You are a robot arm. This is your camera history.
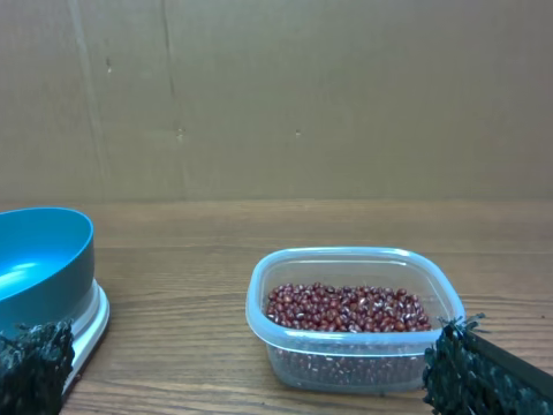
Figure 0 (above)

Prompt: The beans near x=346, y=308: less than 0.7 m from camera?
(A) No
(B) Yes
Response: (B) Yes

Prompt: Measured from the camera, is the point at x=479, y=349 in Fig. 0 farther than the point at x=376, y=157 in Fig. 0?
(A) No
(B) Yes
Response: (A) No

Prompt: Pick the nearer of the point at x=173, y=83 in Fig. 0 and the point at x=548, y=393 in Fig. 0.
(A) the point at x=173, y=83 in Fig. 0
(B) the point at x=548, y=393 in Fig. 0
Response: (B) the point at x=548, y=393 in Fig. 0

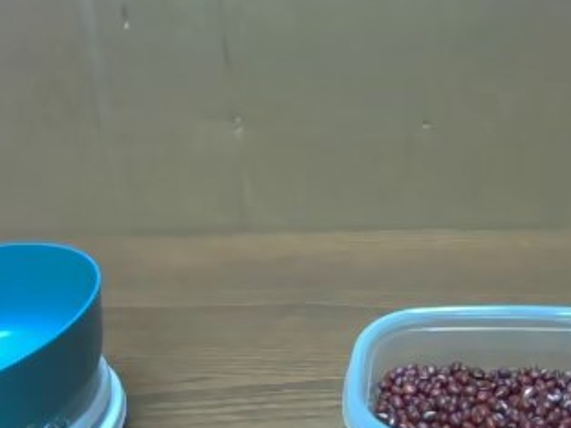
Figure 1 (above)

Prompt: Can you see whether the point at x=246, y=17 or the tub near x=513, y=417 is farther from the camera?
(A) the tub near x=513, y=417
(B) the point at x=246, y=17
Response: (B) the point at x=246, y=17

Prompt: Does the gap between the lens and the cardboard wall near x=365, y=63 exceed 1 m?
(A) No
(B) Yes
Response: (A) No

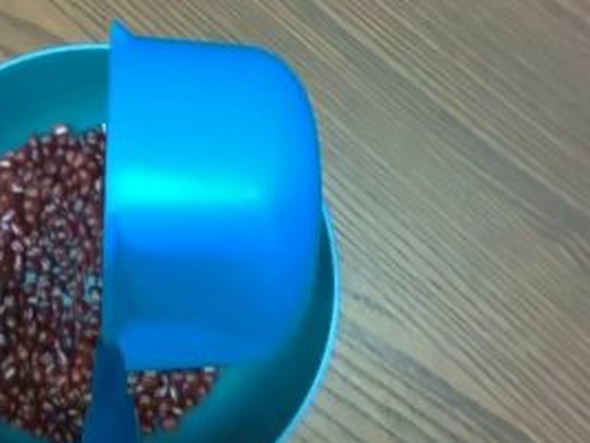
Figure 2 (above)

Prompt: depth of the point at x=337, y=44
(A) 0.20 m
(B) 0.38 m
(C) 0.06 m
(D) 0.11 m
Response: (B) 0.38 m

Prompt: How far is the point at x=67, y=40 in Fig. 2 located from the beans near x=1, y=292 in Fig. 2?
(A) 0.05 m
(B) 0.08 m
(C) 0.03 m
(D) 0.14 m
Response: (D) 0.14 m

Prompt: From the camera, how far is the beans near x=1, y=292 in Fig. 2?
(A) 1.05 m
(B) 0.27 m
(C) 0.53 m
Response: (B) 0.27 m

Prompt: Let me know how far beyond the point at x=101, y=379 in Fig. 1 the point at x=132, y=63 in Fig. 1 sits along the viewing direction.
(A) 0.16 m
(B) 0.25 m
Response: (B) 0.25 m

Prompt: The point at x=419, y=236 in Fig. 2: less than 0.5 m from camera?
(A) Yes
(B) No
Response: (A) Yes

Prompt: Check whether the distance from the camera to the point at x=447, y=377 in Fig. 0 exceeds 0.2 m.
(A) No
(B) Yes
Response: (A) No

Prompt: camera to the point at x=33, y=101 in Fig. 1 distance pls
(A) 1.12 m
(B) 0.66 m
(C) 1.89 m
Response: (B) 0.66 m

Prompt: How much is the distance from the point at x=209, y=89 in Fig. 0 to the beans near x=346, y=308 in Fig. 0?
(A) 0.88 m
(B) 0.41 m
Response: (B) 0.41 m

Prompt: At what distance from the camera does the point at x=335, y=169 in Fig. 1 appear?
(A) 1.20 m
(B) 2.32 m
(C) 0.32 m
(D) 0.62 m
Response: (D) 0.62 m

